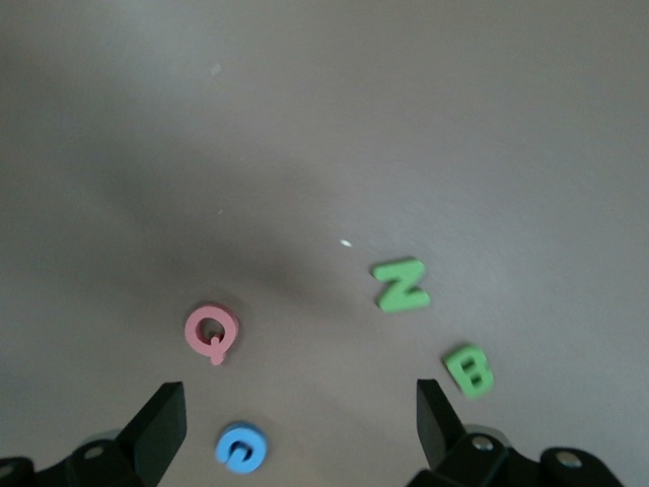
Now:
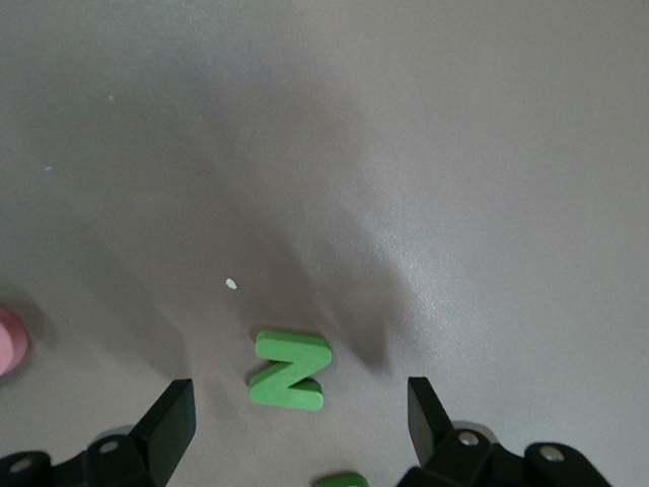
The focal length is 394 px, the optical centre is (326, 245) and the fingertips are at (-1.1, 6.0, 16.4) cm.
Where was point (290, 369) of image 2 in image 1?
[401, 284]
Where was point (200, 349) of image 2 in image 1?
[340, 291]
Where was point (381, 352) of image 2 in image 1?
[456, 257]
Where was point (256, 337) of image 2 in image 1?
[373, 271]
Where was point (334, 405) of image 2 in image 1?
[437, 298]
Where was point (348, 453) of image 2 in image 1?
[457, 329]
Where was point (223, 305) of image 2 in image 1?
[346, 258]
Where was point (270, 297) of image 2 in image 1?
[372, 243]
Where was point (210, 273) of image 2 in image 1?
[331, 241]
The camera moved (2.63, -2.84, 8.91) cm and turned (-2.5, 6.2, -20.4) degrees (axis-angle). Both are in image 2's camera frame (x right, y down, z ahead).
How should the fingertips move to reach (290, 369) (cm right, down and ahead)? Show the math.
Match in image 1: (401, 284)
Lens distortion: small
Without the rotation = (401, 284) rotated by (2.5, -6.2, 20.4) degrees = (343, 282)
Disparity in y = 282 - 369 = -87 px
Pixels from centre = 282 - 245 = 37 px
Depth = (focal length * move down - pixels from centre * move ahead) / disparity = (394 * (-2.84) - 37 * 8.91) / (-87) = (-1118.96 - 329.67) / (-87) = -1448.63 / (-87) = 16.7 cm
Right of the camera = (x - centre x) * depth / focal length = (290 - 326) * 16.7 / 394 = -1.5 cm
Down from the camera = (y - centre y) * depth / focal length = (369 - 245) * 16.7 / 394 = 5.3 cm
Offset = (right, down, depth) - fingertips = (-1.5, 5.3, 16.7) - (-1.1, 6.0, 16.4) = (-0.4, -0.7, 0.3) cm
Between the fingers? yes
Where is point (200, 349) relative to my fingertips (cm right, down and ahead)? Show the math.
Match in image 1: (340, 291)
Lens distortion: small
Without the rotation = (340, 291) rotated by (2.5, -6.2, 20.4) degrees = (284, 269)
Disparity in x = 284 - 200 = 84 px
Pixels from centre = 284 - 326 = -42 px
Depth = (focal length * move right - pixels from centre * move ahead) / disparity = (394 * 2.63 - (-42) * 8.91) / 84 = (1036.22 - (-374.22)) / 84 = 1410.44 / 84 = 16.8 cm
Right of the camera = (x - centre x) * depth / focal length = (200 - 326) * 16.8 / 394 = -5.4 cm
Down from the camera = (y - centre y) * depth / focal length = (349 - 245) * 16.8 / 394 = 4.4 cm
Offset = (right, down, depth) - fingertips = (-5.4, 4.4, 16.8) - (-1.1, 6.0, 16.4) = (-4.3, -1.6, 0.4) cm
Between the fingers? maybe
